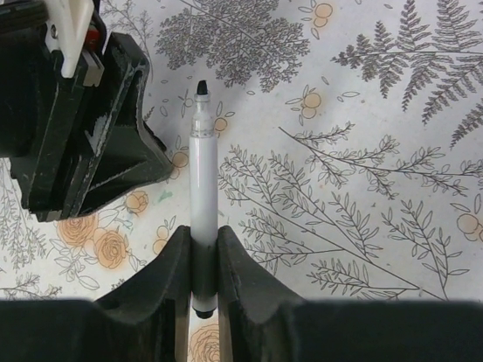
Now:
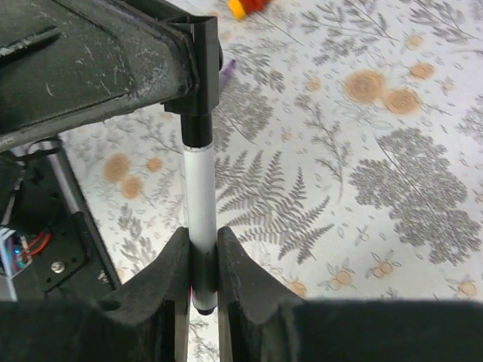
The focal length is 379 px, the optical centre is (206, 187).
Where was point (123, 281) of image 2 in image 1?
out of view
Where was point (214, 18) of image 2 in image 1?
moved
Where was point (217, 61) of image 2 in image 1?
moved
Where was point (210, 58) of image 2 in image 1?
moved
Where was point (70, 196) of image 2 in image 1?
out of view
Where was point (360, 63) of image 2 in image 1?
out of view
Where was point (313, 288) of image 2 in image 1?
[153, 189]
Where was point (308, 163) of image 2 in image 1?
hidden
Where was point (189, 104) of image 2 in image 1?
moved
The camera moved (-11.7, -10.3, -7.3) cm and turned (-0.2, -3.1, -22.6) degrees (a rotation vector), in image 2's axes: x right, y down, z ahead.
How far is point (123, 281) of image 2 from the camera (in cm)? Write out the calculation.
In image 1: out of view, so can't triangulate
Depth ≈ 41.7 cm
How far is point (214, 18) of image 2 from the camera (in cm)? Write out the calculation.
In image 1: it moved, so can't triangulate
Depth ≈ 9.3 cm
